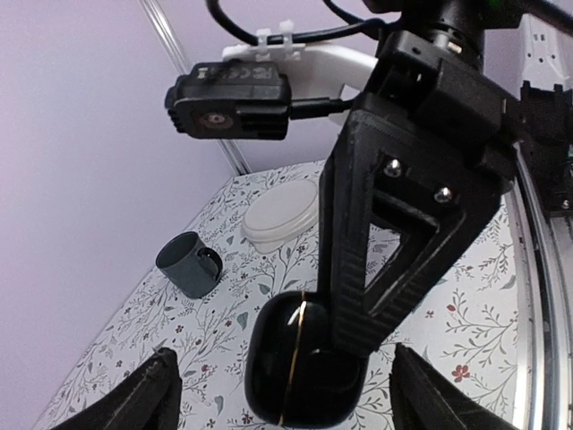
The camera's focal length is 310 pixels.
the grey mug at column 192, row 264 fingertip range (cm): 40.1
